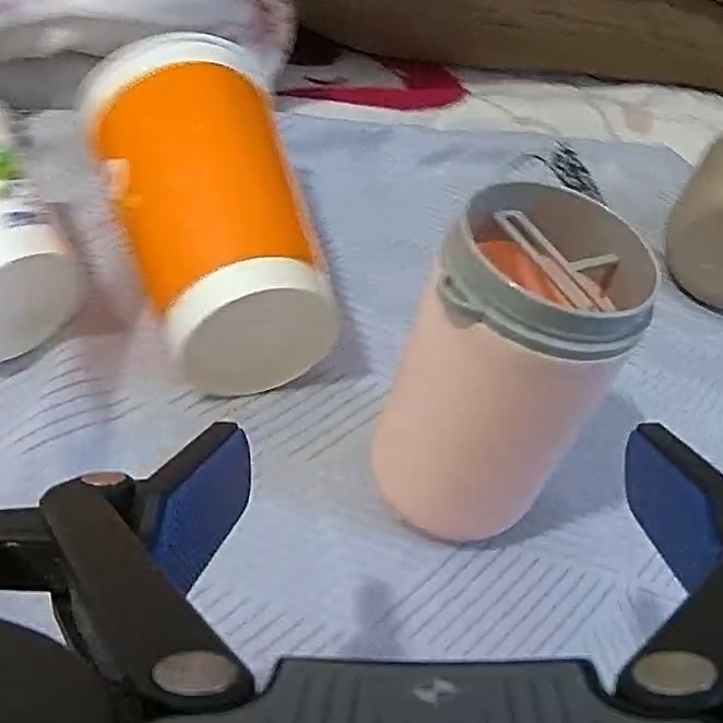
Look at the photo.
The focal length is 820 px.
Input: How much distance separates the camera from the orange cup at (174, 113)?
(A) 47.9cm
(B) 30.2cm
(C) 76.2cm
Output: B
Input: Can you estimate how wide the pink cup at (507, 368) actually is?
(A) 11.5cm
(B) 5.7cm
Output: B
Input: Would a 3cm slot accommodate the orange cup at (174, 113) widthwise?
(A) Yes
(B) No
Output: B
